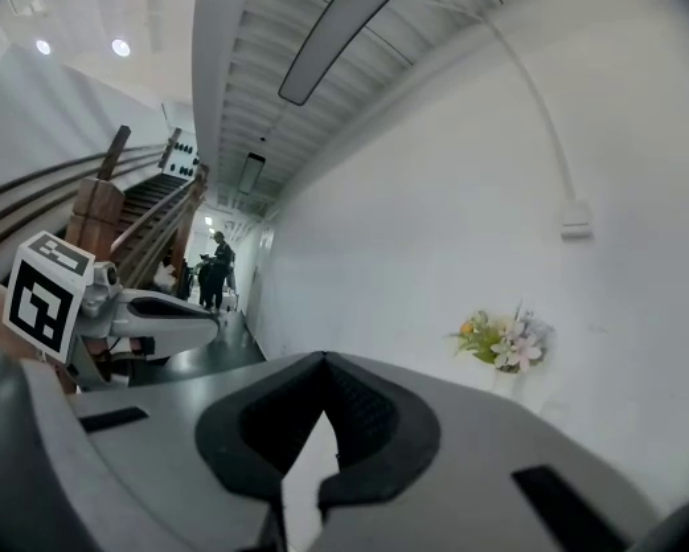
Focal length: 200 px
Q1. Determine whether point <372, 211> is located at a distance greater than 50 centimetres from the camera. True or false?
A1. True

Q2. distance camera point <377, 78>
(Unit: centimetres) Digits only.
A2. 110.9

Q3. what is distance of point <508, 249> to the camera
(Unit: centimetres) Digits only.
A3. 52.0

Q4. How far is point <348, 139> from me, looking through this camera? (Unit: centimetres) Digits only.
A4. 151.6

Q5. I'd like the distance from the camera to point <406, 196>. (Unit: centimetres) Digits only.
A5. 90.3

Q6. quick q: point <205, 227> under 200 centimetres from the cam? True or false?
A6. False

